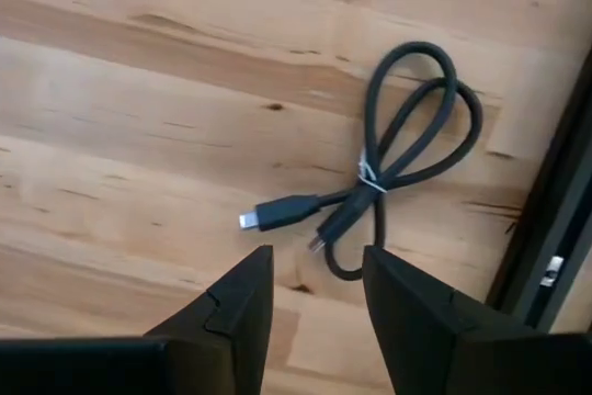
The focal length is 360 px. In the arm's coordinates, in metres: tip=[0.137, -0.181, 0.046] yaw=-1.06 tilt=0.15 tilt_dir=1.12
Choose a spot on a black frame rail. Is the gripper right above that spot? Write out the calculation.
Black frame rail: at (585, 165)
Going straight down, the gripper lands at: (324, 209)
Error right in the image ≈ 0.108 m
Error up in the image ≈ 0.023 m
Image right, in the arm's axes = (cos(yaw), sin(yaw)) = (cos(-1.06), sin(-1.06)) = (0.489, -0.872)
Image up, in the arm's axes = (-sin(yaw), cos(yaw)) = (0.872, 0.489)
Move = error right · image right + error up · image up = 0.108 · (0.489, -0.872) + 0.023 · (0.872, 0.489) = (0.073, -0.083) m
Target = tip + move = (0.137, -0.181) + (0.073, -0.083) = (0.210, -0.264) m
Length of the move = √(0.073² + (-0.083)²) = 0.111 m
Lined up (within 0.02 m)? 0.111 ≥ 0.02, so no
